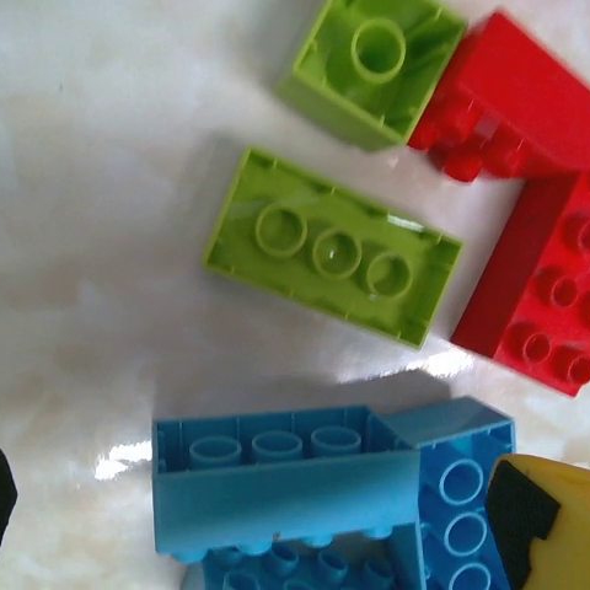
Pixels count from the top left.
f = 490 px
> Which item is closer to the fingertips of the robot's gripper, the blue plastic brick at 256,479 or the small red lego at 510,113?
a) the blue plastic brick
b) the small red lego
a
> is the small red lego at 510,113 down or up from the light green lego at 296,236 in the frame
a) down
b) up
b
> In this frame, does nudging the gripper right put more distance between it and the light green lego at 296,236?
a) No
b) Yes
a
